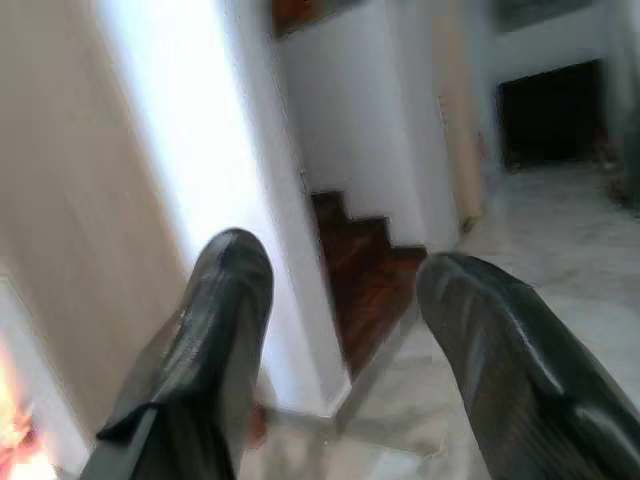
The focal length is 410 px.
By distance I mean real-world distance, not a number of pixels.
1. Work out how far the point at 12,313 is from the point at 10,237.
Approx. 18.0 centimetres.
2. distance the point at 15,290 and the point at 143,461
Approx. 106.5 centimetres.
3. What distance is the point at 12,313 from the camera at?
Approx. 94.6 centimetres.
